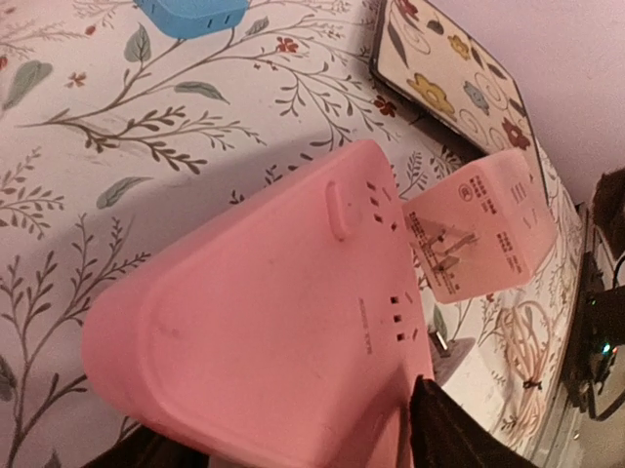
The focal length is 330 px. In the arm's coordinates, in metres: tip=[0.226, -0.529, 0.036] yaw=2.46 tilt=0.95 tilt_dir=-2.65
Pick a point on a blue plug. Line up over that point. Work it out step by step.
Blue plug: at (181, 19)
Where the gripper would land: (310, 397)
Offset right in the picture ≈ -0.068 m
Offset up in the picture ≈ 0.165 m
Picture right, in the arm's axes = (cos(yaw), sin(yaw)) = (cos(2.46), sin(2.46)) = (-0.777, 0.630)
Picture up, in the arm's axes = (-sin(yaw), cos(yaw)) = (-0.630, -0.777)
Move = offset right * picture right + offset up * picture up = -0.068 * (-0.777, 0.630) + 0.165 * (-0.630, -0.777) = (-0.051, -0.171) m
Goal = tip + move = (0.226, -0.529) + (-0.051, -0.171) = (0.175, -0.700) m
Length of the move = sqrt((-0.051)^2 + (-0.171)^2) = 0.178 m
Lined up before the move (within 0.02 m)? 0.178 >= 0.02, so no
